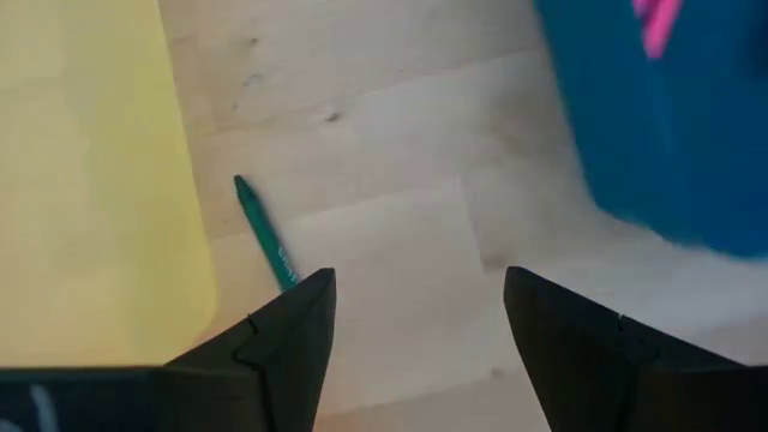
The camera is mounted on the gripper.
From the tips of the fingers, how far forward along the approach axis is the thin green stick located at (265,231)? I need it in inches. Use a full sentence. The gripper's remaining advance to be level with the thin green stick located at (265,231) is 2.7 inches.
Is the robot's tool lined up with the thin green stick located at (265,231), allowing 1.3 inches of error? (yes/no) no
